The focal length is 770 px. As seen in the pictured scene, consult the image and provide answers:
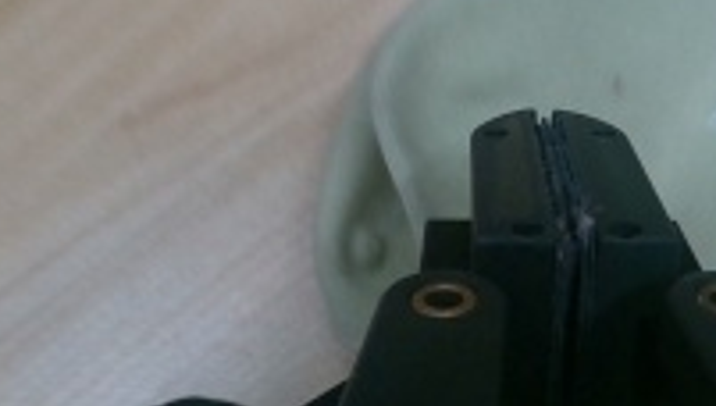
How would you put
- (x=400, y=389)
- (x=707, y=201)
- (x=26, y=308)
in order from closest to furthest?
(x=400, y=389) < (x=707, y=201) < (x=26, y=308)

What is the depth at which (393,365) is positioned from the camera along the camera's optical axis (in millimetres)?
64

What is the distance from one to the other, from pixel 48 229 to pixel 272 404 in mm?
55

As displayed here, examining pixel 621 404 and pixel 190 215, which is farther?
pixel 190 215

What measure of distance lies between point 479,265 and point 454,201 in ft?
0.172

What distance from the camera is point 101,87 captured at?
0.163 meters

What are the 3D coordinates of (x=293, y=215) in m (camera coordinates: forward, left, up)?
(0.148, 0.011, -0.002)

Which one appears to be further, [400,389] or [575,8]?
[575,8]

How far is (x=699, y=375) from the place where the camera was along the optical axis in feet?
0.200

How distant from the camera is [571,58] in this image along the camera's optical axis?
13.8 cm

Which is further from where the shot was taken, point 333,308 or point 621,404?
point 333,308

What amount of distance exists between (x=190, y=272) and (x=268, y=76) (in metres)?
0.041

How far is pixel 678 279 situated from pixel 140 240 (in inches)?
4.19

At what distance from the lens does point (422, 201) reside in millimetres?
131

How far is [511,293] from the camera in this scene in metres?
0.077

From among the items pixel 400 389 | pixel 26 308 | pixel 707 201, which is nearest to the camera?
pixel 400 389

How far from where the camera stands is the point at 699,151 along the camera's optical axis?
0.128 m

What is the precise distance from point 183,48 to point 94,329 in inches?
2.27

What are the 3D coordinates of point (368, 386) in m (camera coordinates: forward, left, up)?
(0.062, -0.001, -0.014)

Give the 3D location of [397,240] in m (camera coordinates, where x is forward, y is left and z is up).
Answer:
(0.135, -0.007, -0.006)

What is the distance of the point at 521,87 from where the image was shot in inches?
5.37

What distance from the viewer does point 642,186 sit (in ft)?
0.266
